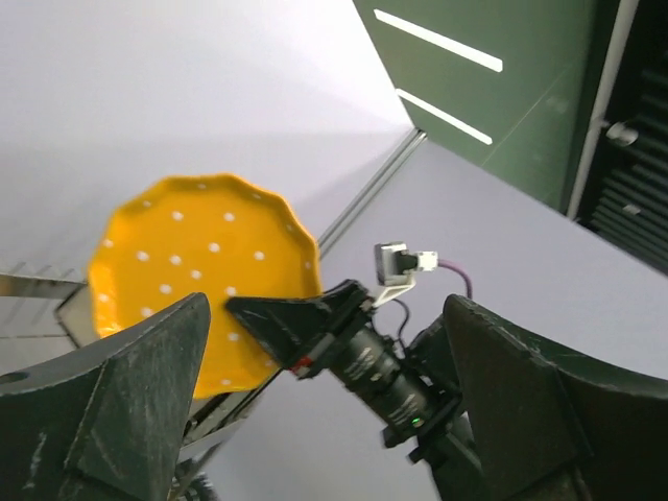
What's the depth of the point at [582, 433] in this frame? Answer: Looking through the camera, the point at [582, 433] is about 71 mm away.
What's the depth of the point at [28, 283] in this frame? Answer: Looking through the camera, the point at [28, 283] is about 437 mm away.
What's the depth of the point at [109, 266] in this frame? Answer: Looking through the camera, the point at [109, 266] is about 339 mm away.
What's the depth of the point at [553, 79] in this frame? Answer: Looking through the camera, the point at [553, 79] is about 1716 mm away.
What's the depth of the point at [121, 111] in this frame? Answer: Looking through the camera, the point at [121, 111] is about 537 mm away.
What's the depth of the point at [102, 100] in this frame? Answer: Looking through the camera, the point at [102, 100] is about 514 mm away.
